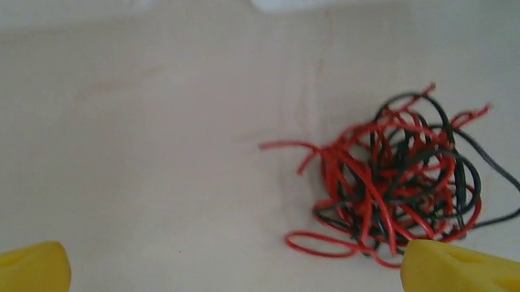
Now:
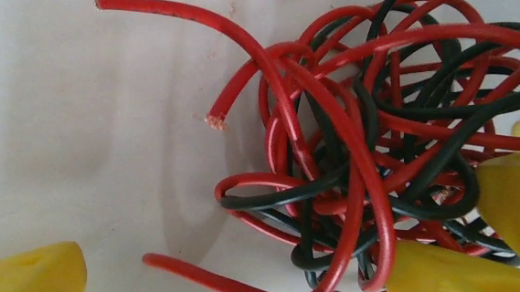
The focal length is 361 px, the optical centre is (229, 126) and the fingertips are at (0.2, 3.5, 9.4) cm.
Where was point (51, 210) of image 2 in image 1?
[242, 222]
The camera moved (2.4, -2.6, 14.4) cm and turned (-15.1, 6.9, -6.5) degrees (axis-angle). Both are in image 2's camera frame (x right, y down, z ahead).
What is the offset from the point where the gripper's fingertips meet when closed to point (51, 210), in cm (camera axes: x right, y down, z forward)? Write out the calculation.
In image 1: (242, 222)
Lens distortion: small
Corrected for the turn = (242, 222) rotated by (15.1, -6.9, 6.5) degrees = (193, 123)
Parallax in x = 193 - 51 = 142 px
Pixels from centre = 193 - 229 = -36 px
Depth = (focal length * move right - pixels from centre * move ahead) / parallax = (361 * 2.4 - (-36) * 14.4) / 142 = (866.4 - (-518.4)) / 142 = 1384.8 / 142 = 9.8 cm
Right of the camera = (x - centre x) * depth / focal length = (51 - 229) * 9.8 / 361 = -4.8 cm
Down from the camera = (y - centre y) * depth / focal length = (210 - 126) * 9.8 / 361 = 2.3 cm
Offset = (right, down, depth) - fingertips = (-4.8, 2.3, 9.8) - (0.2, 3.5, 9.4) = (-5.0, -1.2, 0.4) cm
Between the fingers? maybe
